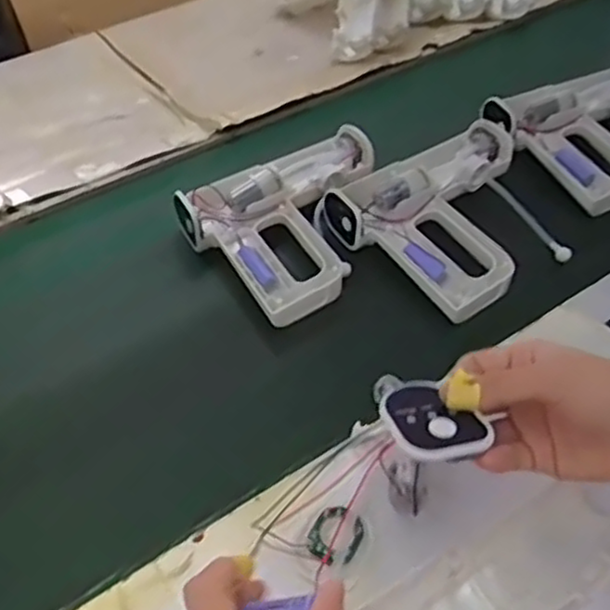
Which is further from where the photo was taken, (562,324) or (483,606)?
(562,324)

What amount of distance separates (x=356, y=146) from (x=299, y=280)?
20.6 cm

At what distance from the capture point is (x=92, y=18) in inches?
54.48

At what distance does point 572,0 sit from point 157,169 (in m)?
0.656

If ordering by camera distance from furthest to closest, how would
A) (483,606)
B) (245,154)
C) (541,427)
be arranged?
(245,154), (483,606), (541,427)

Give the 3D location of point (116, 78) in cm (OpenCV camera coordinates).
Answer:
(-26.0, -31.3, 97.7)

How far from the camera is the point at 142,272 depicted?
70.0 cm

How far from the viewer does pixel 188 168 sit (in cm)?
79.0

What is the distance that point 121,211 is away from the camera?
73.6 cm

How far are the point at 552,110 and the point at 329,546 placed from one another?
57.6cm

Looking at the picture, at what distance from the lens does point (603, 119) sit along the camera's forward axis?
2.654 ft

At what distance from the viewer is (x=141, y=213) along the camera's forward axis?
724 mm

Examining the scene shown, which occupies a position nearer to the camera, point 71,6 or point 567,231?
point 567,231

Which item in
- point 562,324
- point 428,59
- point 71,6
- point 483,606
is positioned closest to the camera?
point 483,606

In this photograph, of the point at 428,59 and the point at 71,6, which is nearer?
the point at 428,59

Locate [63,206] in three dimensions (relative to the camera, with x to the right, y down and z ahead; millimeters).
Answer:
(-259, -105, 754)

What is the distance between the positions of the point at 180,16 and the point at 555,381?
2.761ft

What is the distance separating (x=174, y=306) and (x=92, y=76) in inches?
18.72

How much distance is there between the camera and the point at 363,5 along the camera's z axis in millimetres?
1011

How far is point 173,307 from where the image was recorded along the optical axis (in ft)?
2.250

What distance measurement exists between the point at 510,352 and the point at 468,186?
1.186ft

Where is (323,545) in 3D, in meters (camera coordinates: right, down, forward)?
(0.012, 0.156, 0.461)

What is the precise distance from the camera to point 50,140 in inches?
36.78
